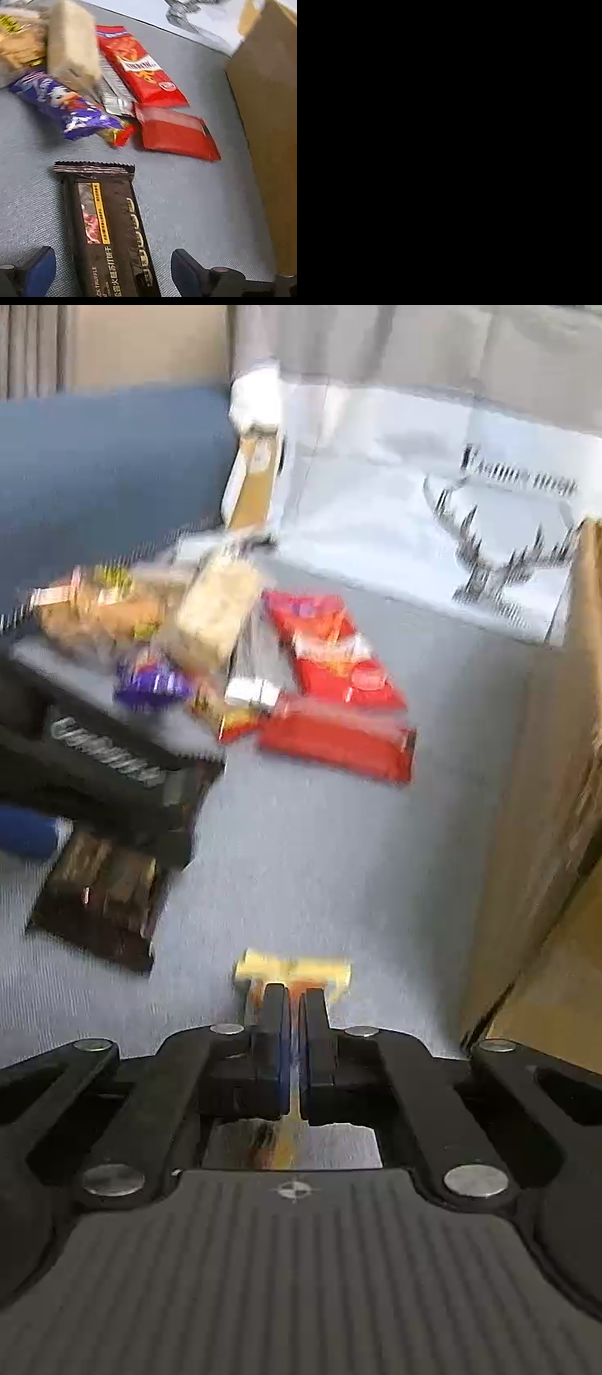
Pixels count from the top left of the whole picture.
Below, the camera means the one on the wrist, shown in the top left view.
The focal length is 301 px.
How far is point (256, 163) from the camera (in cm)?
27.7
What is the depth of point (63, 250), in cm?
16.7
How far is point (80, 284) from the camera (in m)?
0.144
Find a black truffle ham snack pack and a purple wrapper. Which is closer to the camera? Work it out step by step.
Black truffle ham snack pack: at (113, 247), depth ≈ 15.0 cm
Purple wrapper: at (66, 106), depth ≈ 18.4 cm
Compare the depths: 15.0 < 18.4
Closer: black truffle ham snack pack
